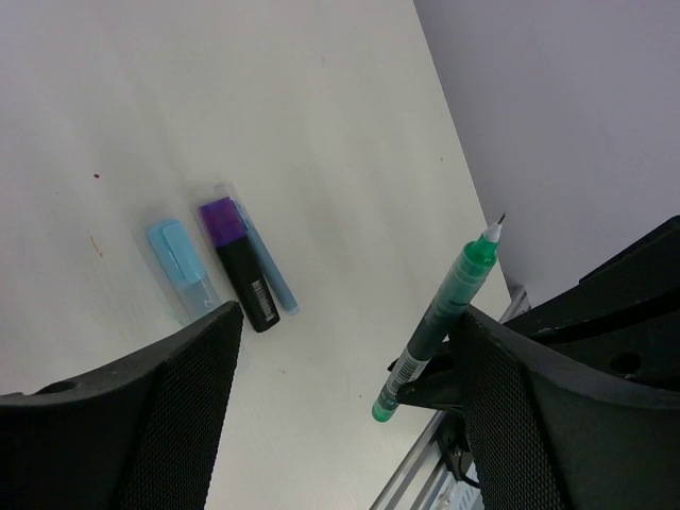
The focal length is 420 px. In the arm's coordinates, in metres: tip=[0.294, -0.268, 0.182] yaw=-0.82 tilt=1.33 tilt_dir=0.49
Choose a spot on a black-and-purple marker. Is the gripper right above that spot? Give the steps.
Black-and-purple marker: pixel (241, 265)
Where the gripper would land: (341, 308)
Error right in the image ~ 0.055 m, ignoring height (the point only appears left of the landing spot because of the viewpoint)
Error up in the image ~ 0.065 m
Image right, in the arm's axes = (cos(yaw), sin(yaw)) = (cos(-0.82), sin(-0.82)) = (0.682, -0.731)
Image up, in the arm's axes = (-sin(yaw), cos(yaw)) = (0.731, 0.682)
Move = error right * image right + error up * image up = 0.055 * (0.682, -0.731) + 0.065 * (0.731, 0.682) = (0.085, 0.004) m
Goal = tip + move = (0.294, -0.268) + (0.085, 0.004) = (0.379, -0.264) m
Length of the move = sqrt(0.085**2 + 0.004**2) = 0.085 m
Lined up (within 0.02 m)? 0.085 >= 0.02, so no
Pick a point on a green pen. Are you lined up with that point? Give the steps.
Green pen: pixel (452, 303)
Where the gripper would land: (341, 308)
Error right in the image ~ 0.003 m
Error up in the image ~ -0.004 m
Image right, in the arm's axes = (cos(yaw), sin(yaw)) = (cos(-0.82), sin(-0.82)) = (0.682, -0.731)
Image up, in the arm's axes = (-sin(yaw), cos(yaw)) = (0.731, 0.682)
Move = error right * image right + error up * image up = 0.003 * (0.682, -0.731) + (-0.004) * (0.731, 0.682) = (-0.001, -0.005) m
Goal = tip + move = (0.294, -0.268) + (-0.001, -0.005) = (0.293, -0.273) m
Length of the move = sqrt((-0.001)**2 + (-0.005)**2) = 0.005 m
Lined up (within 0.02 m)? 0.005 < 0.02, so yes
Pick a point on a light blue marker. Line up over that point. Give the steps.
Light blue marker: pixel (179, 265)
Where the gripper would land: (341, 308)
Error right in the image ~ 0.007 m, ignoring height (the point only appears left of the landing spot because of the viewpoint)
Error up in the image ~ 0.053 m
Image right, in the arm's axes = (cos(yaw), sin(yaw)) = (cos(-0.82), sin(-0.82)) = (0.682, -0.731)
Image up, in the arm's axes = (-sin(yaw), cos(yaw)) = (0.731, 0.682)
Move = error right * image right + error up * image up = 0.007 * (0.682, -0.731) + 0.053 * (0.731, 0.682) = (0.044, 0.031) m
Goal = tip + move = (0.294, -0.268) + (0.044, 0.031) = (0.338, -0.237) m
Length of the move = sqrt(0.044**2 + 0.031**2) = 0.054 m
Lined up before the move (within 0.02 m)? 0.054 >= 0.02, so no
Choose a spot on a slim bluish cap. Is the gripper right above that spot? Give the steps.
Slim bluish cap: pixel (271, 278)
Where the gripper would land: (341, 308)
Error right in the image ~ 0.089 m, ignoring height (the point only appears left of the landing spot because of the viewpoint)
Error up in the image ~ 0.063 m
Image right, in the arm's axes = (cos(yaw), sin(yaw)) = (cos(-0.82), sin(-0.82)) = (0.682, -0.731)
Image up, in the arm's axes = (-sin(yaw), cos(yaw)) = (0.731, 0.682)
Move = error right * image right + error up * image up = 0.089 * (0.682, -0.731) + 0.063 * (0.731, 0.682) = (0.107, -0.022) m
Goal = tip + move = (0.294, -0.268) + (0.107, -0.022) = (0.401, -0.290) m
Length of the move = sqrt(0.107**2 + (-0.022)**2) = 0.109 m
Lined up (within 0.02 m)? 0.109 >= 0.02, so no
